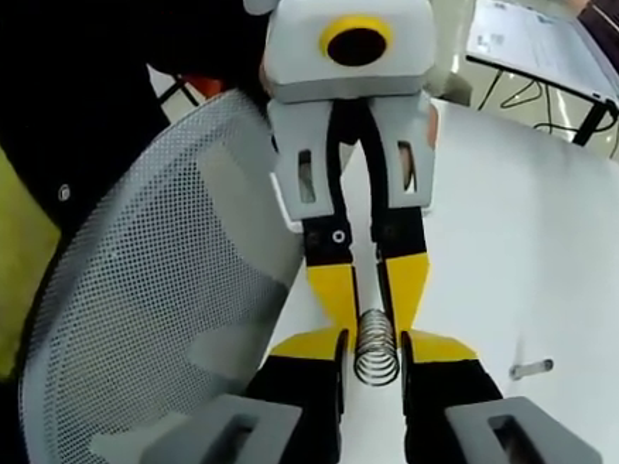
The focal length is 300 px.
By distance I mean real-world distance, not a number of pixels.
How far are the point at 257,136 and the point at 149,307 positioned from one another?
0.18 metres

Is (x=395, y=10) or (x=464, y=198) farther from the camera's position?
(x=464, y=198)

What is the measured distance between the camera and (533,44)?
11.59 inches

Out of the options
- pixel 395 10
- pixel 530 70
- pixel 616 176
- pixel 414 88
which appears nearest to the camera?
pixel 395 10

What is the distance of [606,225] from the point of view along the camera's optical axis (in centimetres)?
27.8

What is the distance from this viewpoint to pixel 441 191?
34.5 cm

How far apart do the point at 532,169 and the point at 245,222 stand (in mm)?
402

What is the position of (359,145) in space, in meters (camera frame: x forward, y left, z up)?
(0.398, -0.068, 0.120)

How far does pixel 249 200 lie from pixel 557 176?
0.44 metres

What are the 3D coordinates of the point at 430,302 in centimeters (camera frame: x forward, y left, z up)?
(27.9, -11.9, -7.3)

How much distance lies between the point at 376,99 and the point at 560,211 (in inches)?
13.85

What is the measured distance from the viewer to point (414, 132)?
13.9cm

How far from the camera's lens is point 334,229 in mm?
139

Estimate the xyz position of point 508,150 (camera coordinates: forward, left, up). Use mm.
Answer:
(370, -299, 121)

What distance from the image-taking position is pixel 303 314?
291 mm

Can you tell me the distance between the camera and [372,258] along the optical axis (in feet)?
1.03

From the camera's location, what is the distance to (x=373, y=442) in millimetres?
218

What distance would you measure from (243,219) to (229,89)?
12.0 cm

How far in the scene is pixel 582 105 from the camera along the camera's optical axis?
146.8cm

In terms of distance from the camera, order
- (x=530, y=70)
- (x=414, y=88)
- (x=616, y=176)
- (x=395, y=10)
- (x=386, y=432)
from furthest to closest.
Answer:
(x=616, y=176)
(x=530, y=70)
(x=386, y=432)
(x=414, y=88)
(x=395, y=10)

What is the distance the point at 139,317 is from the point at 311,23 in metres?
0.24

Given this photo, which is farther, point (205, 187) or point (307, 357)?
point (205, 187)

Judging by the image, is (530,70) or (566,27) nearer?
(530,70)
